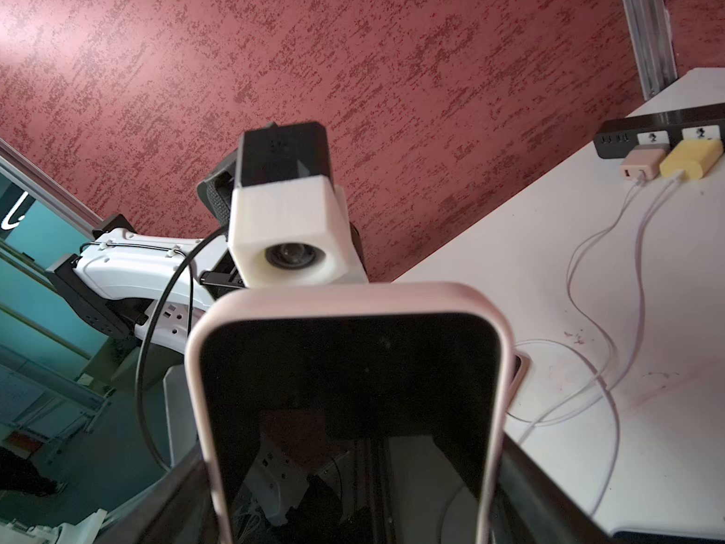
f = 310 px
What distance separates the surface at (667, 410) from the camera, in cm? 30.1 cm
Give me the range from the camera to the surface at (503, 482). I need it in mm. 86 mm
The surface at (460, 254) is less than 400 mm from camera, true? nope
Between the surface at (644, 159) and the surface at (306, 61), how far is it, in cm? 53.4 cm
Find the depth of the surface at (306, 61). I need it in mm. 528 mm
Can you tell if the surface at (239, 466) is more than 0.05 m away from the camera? yep
